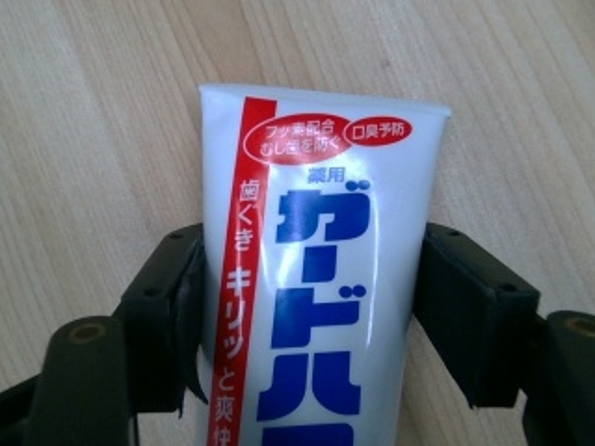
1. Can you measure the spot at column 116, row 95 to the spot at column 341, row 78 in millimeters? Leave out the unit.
61
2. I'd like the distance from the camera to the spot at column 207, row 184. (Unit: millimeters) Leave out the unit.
94
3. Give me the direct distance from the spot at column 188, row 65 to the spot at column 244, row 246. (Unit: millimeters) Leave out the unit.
56
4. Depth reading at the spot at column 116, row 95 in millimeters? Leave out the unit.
107
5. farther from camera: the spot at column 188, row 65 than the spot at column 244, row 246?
Yes.
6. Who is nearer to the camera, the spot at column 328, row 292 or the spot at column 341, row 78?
spot at column 328, row 292
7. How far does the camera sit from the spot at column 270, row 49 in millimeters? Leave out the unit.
110
